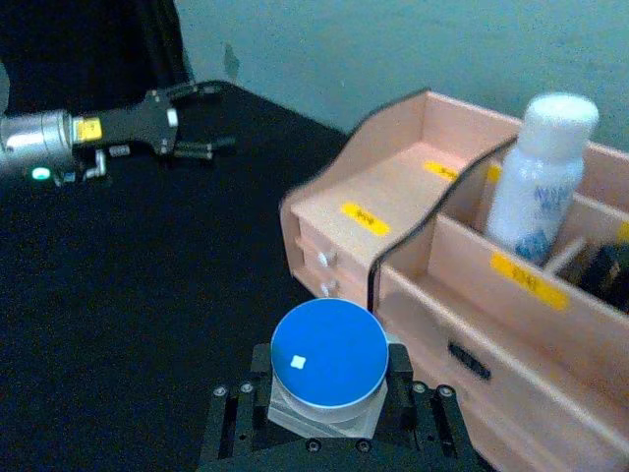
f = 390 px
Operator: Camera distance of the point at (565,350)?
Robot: Roughly 24.3 cm from the viewpoint.
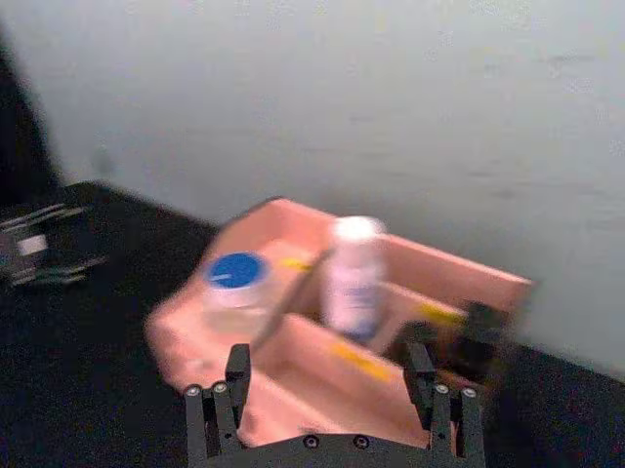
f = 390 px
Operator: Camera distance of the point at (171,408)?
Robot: Roughly 37.5 cm from the viewpoint.
